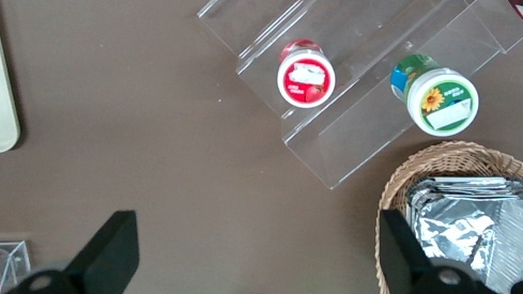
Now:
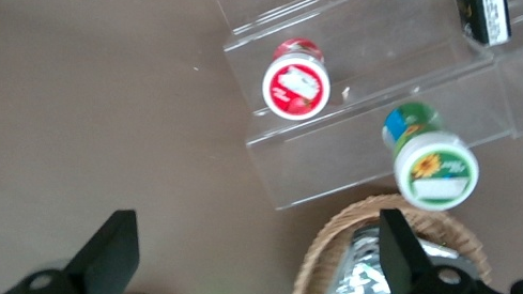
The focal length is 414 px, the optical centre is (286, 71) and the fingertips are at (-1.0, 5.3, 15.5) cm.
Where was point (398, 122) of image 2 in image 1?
[400, 76]
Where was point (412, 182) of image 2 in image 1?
[425, 117]
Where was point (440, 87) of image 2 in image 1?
[426, 35]
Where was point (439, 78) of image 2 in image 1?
[422, 28]
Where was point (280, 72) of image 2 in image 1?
[288, 71]
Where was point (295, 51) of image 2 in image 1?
[295, 51]
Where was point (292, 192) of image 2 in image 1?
[338, 170]
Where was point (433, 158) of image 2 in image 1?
[435, 91]
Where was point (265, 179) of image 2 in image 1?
[311, 167]
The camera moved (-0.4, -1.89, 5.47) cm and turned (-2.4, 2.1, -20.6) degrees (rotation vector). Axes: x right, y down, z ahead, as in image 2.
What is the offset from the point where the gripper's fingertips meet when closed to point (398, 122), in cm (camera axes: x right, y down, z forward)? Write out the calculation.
In image 1: (400, 76)
Lens distortion: small
Without the rotation = (400, 76) rotated by (2.4, -2.1, 20.6) degrees = (378, 96)
Shift in y = 96 − 122 = -26 px
Pixels from centre = 96 − 71 = 25 px
Depth = (focal length × move down − pixels from centre × move ahead) / shift = (414 × (-1.89) − 25 × 5.47) / (-26) = (-782.46 − 136.75) / (-26) = -919.21 / (-26) = 35.4 cm
Right of the camera = (x − centre x) × depth / focal length = (398 − 286) × 35.4 / 414 = 9.6 cm
Down from the camera = (y − centre y) × depth / focal length = (122 − 71) × 35.4 / 414 = 4.4 cm
From the fingertips = (right, down, depth) − fingertips = (9.6, 4.4, 35.4) − (-1.0, 5.3, 15.5) = (10.6, -0.9, 19.9) cm
Is that point where the fingertips would close? no
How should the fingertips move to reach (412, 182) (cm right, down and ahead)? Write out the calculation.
In image 1: (425, 117)
Lens distortion: small
Without the rotation = (425, 117) rotated by (2.4, -2.1, 20.6) degrees = (386, 142)
Shift in y = 142 − 182 = -40 px
Pixels from centre = 142 − 71 = 71 px
Depth = (focal length × move down − pixels from centre × move ahead) / shift = (414 × (-1.89) − 71 × 5.47) / (-40) = (-782.46 − 388.37) / (-40) = -1170.83 / (-40) = 29.3 cm
Right of the camera = (x − centre x) × depth / focal length = (412 − 286) × 29.3 / 414 = 8.9 cm
Down from the camera = (y − centre y) × depth / focal length = (182 − 71) × 29.3 / 414 = 7.9 cm
From the fingertips = (right, down, depth) − fingertips = (8.9, 7.9, 29.3) − (-1.0, 5.3, 15.5) = (9.9, 2.6, 13.8) cm
Is that point where the fingertips would close? no
